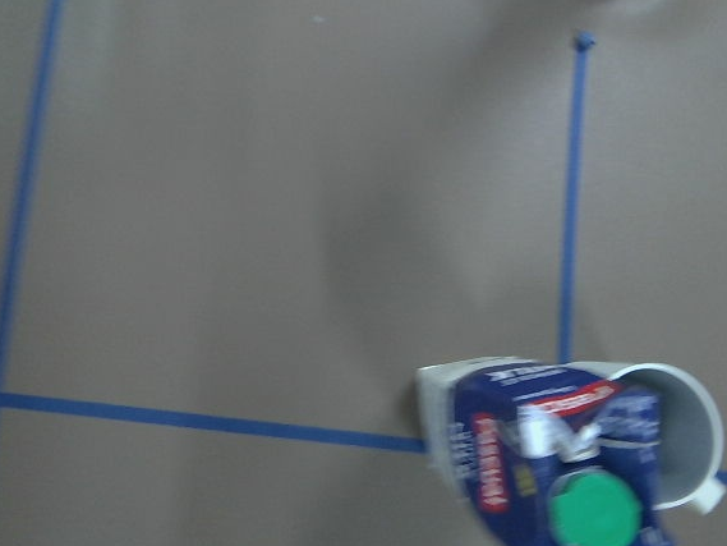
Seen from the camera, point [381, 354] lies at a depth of 42.8 centimetres.
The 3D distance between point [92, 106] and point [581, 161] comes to 36.5 centimetres.
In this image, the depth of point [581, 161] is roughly 45.4 centimetres.
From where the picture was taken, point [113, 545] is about 40.2 centimetres away.
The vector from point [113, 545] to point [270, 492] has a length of 10.8 centimetres.
